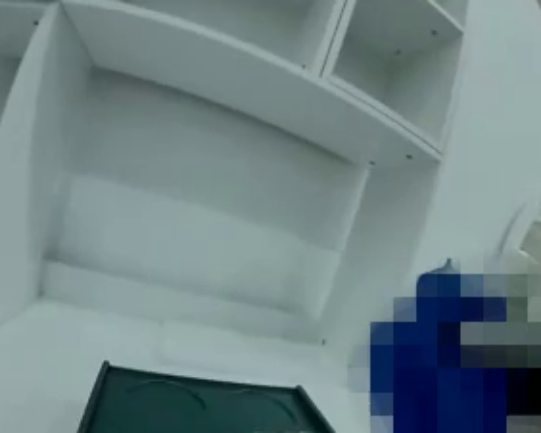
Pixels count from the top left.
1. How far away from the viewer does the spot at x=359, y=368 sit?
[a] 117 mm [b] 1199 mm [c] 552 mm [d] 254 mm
c
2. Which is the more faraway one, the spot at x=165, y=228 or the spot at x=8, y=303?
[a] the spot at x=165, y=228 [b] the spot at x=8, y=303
a
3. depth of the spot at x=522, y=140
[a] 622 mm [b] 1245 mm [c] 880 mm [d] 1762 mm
c
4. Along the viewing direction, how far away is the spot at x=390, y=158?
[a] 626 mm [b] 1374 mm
a
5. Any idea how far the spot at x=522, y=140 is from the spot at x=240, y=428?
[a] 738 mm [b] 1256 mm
b
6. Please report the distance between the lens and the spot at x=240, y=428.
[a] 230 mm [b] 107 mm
a
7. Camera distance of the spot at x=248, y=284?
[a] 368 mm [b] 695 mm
b
